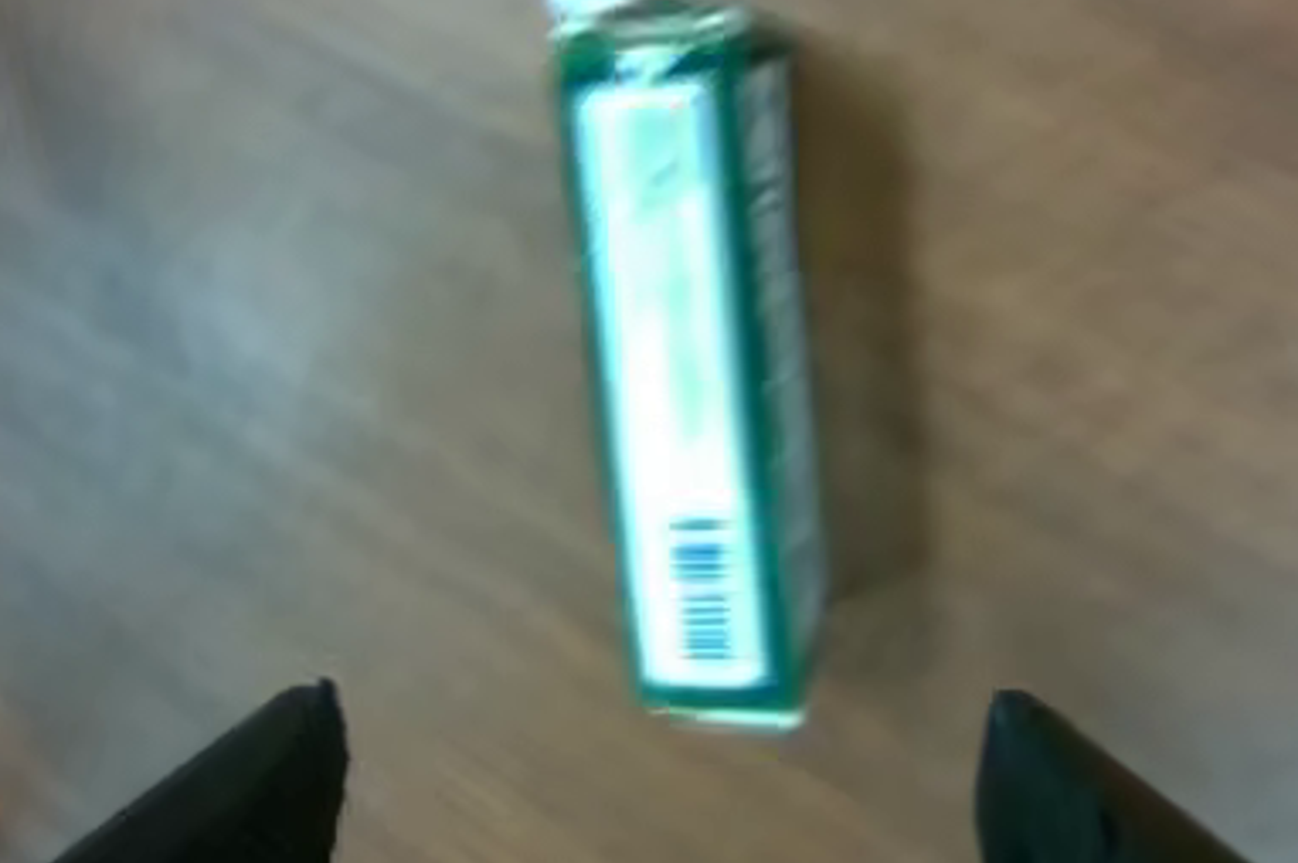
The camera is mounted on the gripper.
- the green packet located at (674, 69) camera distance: 14 cm
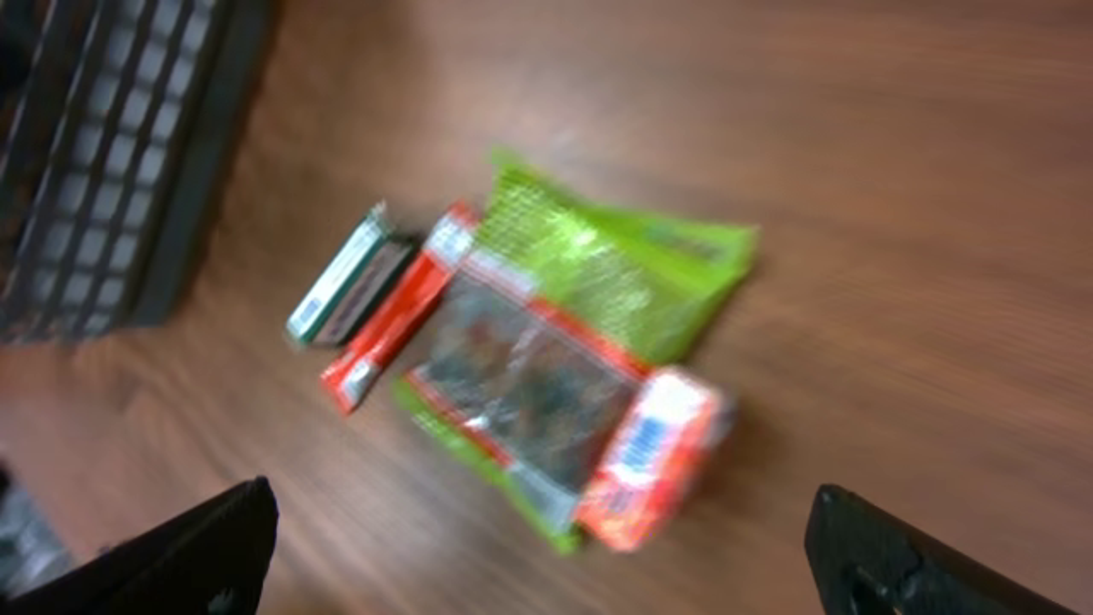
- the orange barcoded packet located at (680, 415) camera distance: 21 cm
